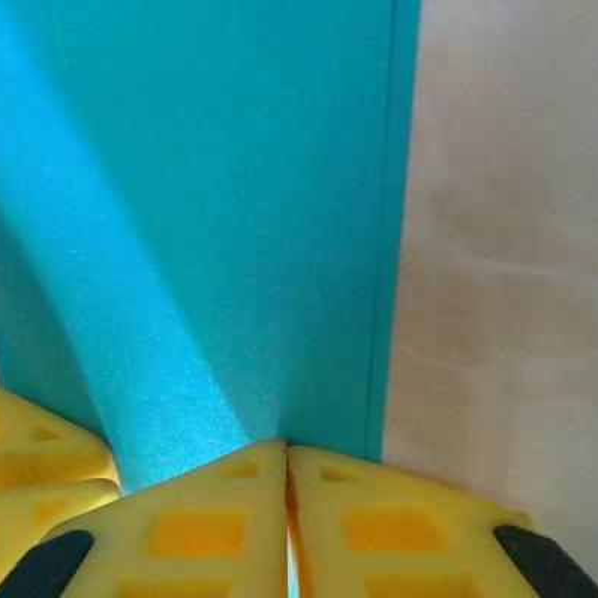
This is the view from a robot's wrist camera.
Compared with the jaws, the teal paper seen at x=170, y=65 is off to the left.
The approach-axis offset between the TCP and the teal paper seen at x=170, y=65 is 0.7 centimeters.
